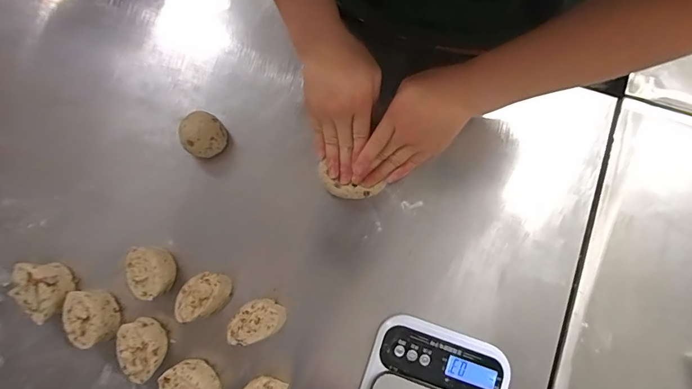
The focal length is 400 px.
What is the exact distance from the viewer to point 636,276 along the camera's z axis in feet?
1.50

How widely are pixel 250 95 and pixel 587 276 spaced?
0.46 meters

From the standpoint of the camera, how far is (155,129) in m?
0.50

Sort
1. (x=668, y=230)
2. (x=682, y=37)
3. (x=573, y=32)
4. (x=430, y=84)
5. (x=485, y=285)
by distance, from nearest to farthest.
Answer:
(x=682, y=37)
(x=573, y=32)
(x=430, y=84)
(x=668, y=230)
(x=485, y=285)

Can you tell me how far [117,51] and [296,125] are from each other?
253mm

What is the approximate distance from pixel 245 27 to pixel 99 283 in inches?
14.25

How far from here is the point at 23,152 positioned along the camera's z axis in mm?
490

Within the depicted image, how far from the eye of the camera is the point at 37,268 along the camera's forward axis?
0.43m

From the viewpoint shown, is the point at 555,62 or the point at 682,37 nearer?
the point at 682,37

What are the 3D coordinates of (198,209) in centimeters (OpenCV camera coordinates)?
(-18.1, 1.9, 48.7)

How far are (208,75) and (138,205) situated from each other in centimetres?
18.5

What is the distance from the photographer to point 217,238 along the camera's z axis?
1.604ft

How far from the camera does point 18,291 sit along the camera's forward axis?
41.4 centimetres

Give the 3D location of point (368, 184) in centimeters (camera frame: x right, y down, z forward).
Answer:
(2.7, -1.2, 46.2)

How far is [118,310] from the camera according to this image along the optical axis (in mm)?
452

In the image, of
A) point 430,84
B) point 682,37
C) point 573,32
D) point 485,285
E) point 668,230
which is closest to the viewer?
point 682,37

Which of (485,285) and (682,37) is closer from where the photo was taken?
(682,37)

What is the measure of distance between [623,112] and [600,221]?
5.61 inches

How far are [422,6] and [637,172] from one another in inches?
12.62

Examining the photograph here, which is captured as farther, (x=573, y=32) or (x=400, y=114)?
(x=400, y=114)

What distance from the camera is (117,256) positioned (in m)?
0.48

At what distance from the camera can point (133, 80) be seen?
1.647 ft

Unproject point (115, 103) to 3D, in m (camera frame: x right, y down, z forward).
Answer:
(-0.288, -0.114, 0.496)
